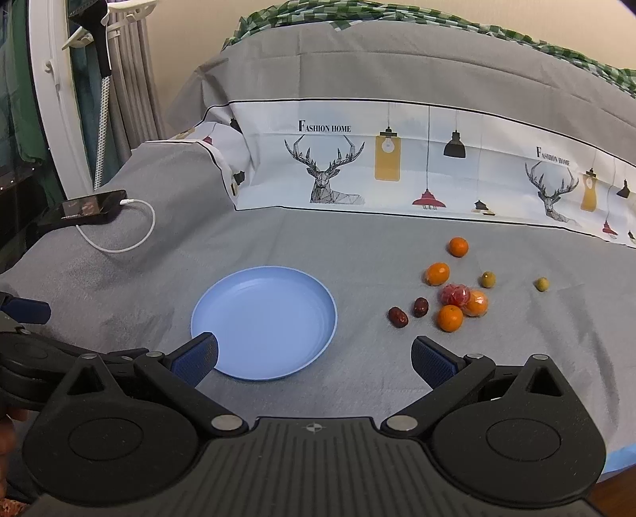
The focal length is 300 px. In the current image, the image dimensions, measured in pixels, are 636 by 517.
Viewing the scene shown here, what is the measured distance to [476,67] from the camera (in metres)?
0.516

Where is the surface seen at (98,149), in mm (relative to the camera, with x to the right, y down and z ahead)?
(-609, -329, 622)

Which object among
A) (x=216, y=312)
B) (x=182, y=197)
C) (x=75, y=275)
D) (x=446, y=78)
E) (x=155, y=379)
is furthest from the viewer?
(x=446, y=78)

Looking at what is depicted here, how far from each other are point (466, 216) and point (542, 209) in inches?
10.35

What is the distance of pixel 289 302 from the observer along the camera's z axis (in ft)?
1.414

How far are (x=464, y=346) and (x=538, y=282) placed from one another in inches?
8.87

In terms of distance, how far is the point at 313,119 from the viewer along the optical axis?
2.170ft

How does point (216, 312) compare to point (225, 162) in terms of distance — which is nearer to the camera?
point (216, 312)

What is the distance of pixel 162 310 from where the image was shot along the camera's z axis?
39.7cm

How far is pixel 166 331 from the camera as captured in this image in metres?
0.388

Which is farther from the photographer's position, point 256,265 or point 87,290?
point 256,265

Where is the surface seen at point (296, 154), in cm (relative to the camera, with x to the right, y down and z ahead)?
(-4.7, -27.3, 69.0)

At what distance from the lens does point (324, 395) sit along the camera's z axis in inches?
12.72

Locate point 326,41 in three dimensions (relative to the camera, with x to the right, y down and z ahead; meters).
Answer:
(0.026, -0.549, 0.573)

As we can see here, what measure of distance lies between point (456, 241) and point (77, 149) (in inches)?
48.56

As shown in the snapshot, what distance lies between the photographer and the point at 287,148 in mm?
682

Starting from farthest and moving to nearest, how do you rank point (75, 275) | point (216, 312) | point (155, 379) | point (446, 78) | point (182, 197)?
point (446, 78)
point (182, 197)
point (216, 312)
point (75, 275)
point (155, 379)

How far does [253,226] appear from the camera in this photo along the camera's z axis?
1.948ft

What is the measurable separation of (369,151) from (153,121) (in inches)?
32.45

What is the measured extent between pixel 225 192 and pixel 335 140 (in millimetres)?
289

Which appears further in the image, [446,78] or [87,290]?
[446,78]

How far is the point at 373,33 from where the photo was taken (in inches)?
21.37

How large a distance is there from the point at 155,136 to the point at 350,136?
0.765 m
